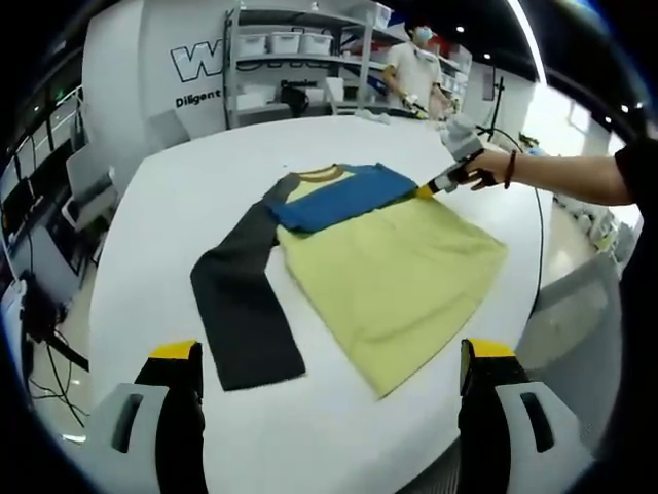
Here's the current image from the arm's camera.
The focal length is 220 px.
[request] how much further is the surface at (391, 74) than the surface at (398, 279) from the cam
Answer in cm. No need to be exact.
[reply] Roughly 95 cm.
[request] Say the depth of the surface at (176, 103). Answer in cm. No need to be exact.
[reply] Maybe 151 cm.
[request] How much distance separates the camera from the surface at (234, 279)? Answer in cm. No need to be exact.
[reply] The surface at (234, 279) sits about 26 cm away.
[request] Farther one, the surface at (213, 375) or the surface at (393, 87)?
[reply] The more distant is the surface at (393, 87).
[request] What's the distance from my viewpoint to the surface at (405, 421)? Answer in cm. No need to be exact.
[reply] I'd estimate 15 cm.
[request] How far is the surface at (234, 279) to the surface at (391, 74)? Answer in cm. No need to be exact.
[reply] roughly 175 cm
[request] How far do you reckon the surface at (393, 87) is from the surface at (213, 375)? Answer in cm. No need to be exact.
[reply] That's roughly 181 cm.
